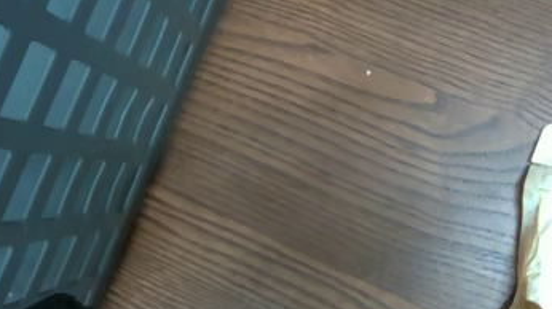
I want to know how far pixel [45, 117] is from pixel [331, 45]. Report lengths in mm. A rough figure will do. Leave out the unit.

184

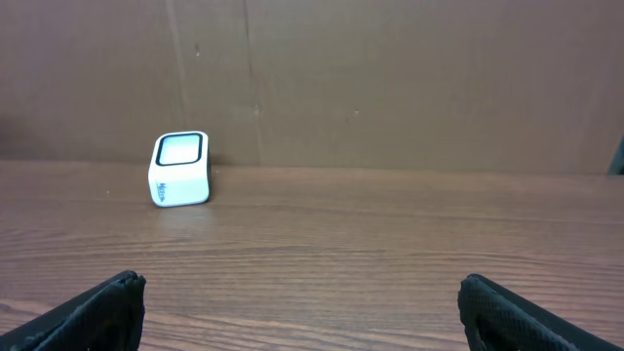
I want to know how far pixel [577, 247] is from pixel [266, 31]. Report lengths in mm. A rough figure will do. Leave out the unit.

555

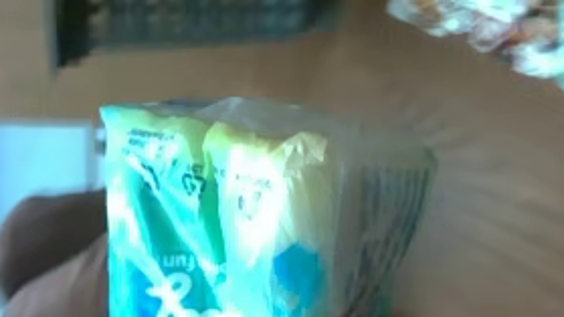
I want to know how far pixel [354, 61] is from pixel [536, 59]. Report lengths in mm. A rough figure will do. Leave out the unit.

293

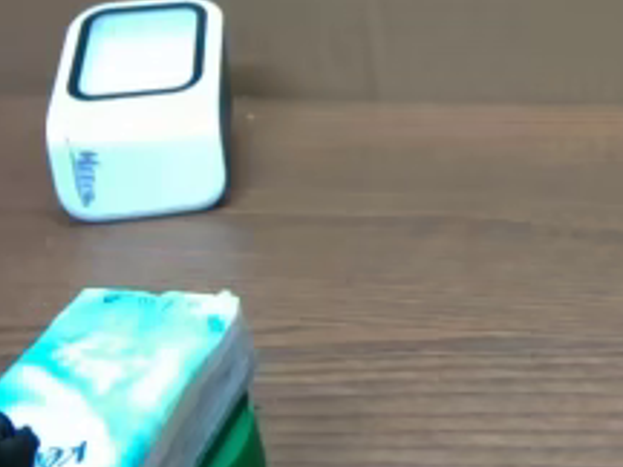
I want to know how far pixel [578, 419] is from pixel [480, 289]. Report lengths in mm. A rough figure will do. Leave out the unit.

98

